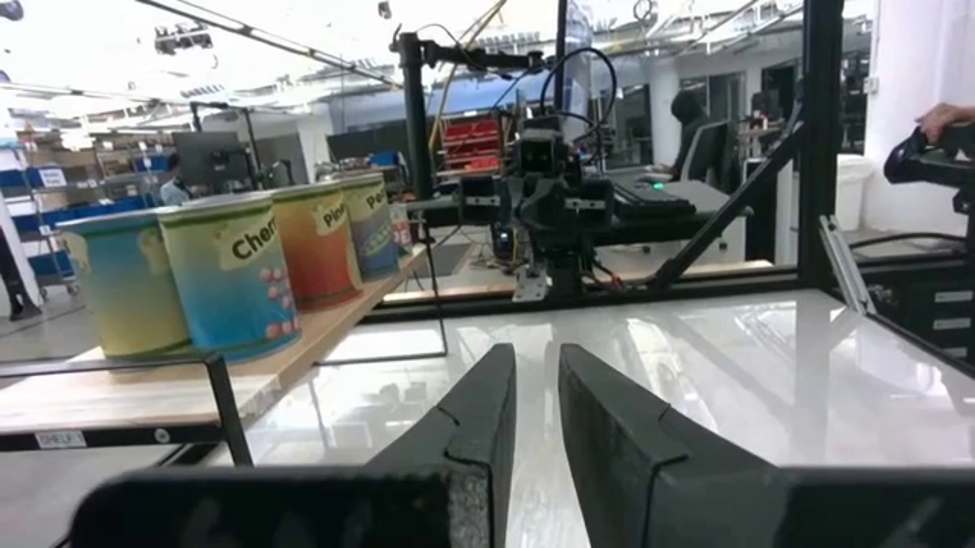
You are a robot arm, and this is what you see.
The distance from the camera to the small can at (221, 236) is 28.5 centimeters.
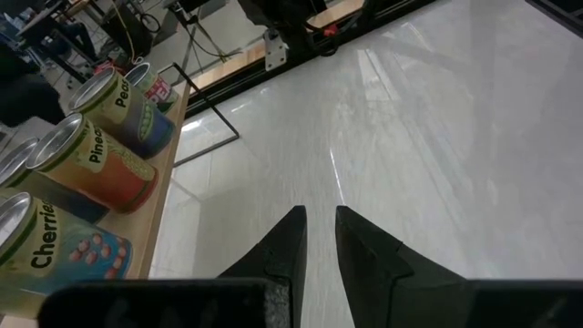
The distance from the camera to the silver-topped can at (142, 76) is 38.8 centimeters.
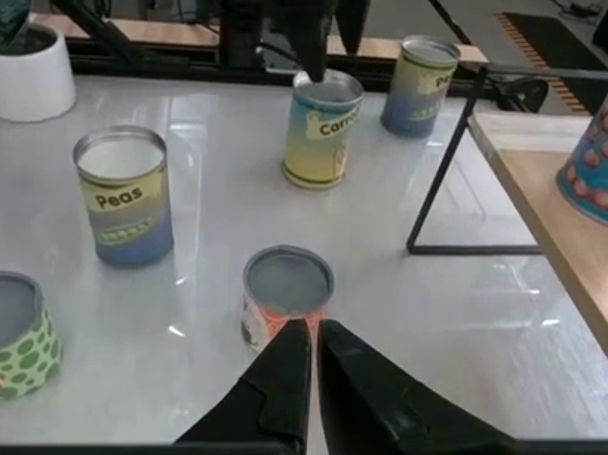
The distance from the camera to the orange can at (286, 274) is 34.5 centimeters.
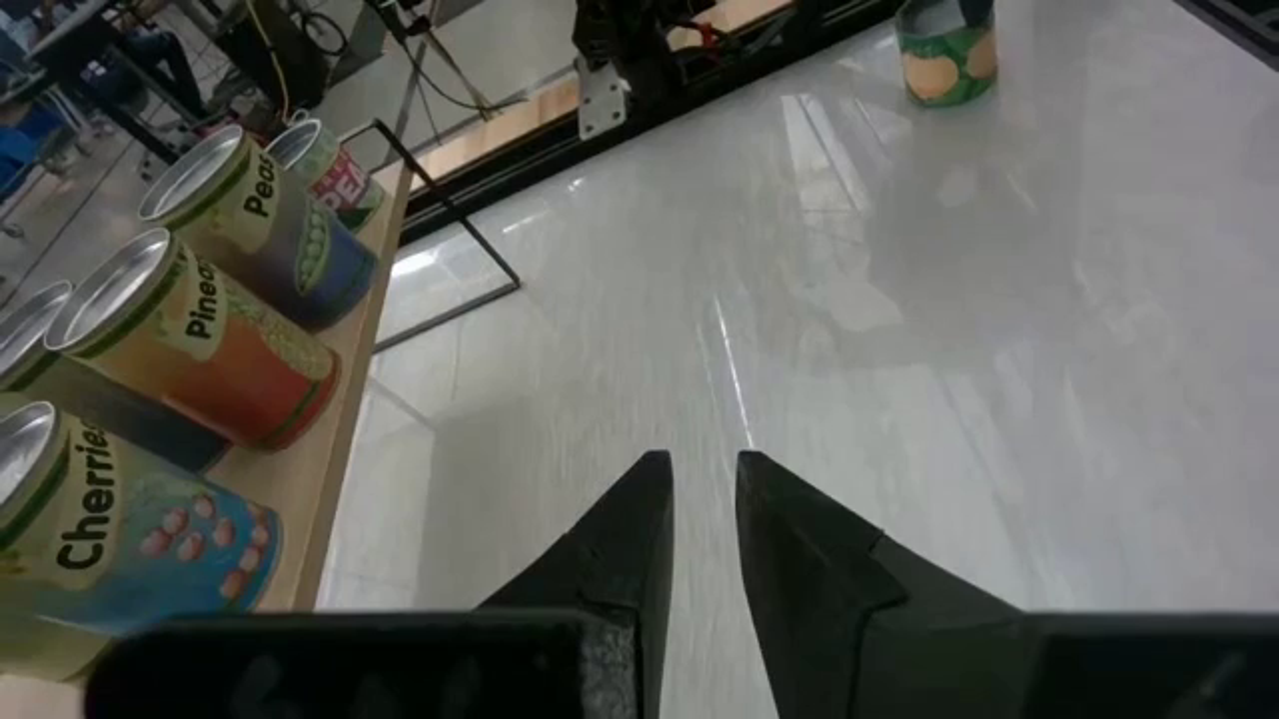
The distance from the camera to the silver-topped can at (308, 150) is 38.6 centimeters.
